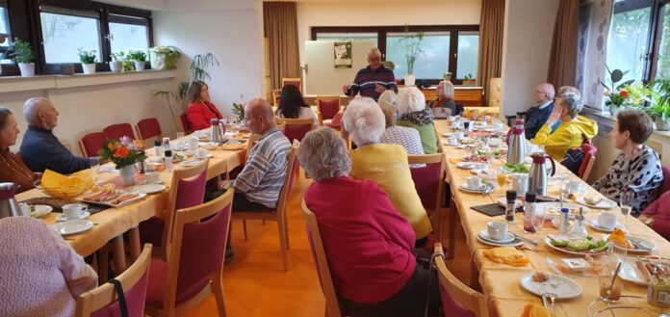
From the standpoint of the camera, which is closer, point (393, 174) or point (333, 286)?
point (333, 286)

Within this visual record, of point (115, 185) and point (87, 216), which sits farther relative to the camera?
point (115, 185)

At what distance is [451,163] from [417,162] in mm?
436

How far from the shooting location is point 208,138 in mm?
4449

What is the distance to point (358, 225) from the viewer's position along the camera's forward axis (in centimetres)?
187

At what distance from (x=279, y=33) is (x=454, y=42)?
11.4ft

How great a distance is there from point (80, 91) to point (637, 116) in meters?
5.12

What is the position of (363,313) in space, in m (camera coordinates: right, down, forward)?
(0.12, 0.64, 2.00)

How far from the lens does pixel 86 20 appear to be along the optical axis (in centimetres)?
559

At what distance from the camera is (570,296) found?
1.46 meters

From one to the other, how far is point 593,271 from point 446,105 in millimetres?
4417

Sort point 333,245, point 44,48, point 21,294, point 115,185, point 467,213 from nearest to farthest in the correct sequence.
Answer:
1. point 21,294
2. point 333,245
3. point 467,213
4. point 115,185
5. point 44,48

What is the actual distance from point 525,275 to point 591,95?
4973 millimetres

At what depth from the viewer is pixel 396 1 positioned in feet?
30.4

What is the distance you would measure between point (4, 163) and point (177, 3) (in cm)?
441

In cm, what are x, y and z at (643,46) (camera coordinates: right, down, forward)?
(304, -110, 476)

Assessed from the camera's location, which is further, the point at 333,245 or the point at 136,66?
the point at 136,66

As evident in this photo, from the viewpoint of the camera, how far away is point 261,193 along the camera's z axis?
10.8 feet

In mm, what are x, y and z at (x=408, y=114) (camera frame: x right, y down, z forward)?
(598, -360, 3918)

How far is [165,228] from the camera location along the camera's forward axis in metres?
2.73

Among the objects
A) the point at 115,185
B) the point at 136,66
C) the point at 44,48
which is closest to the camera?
the point at 115,185

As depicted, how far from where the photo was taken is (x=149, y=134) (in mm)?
5719

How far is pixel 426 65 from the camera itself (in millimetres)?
9836
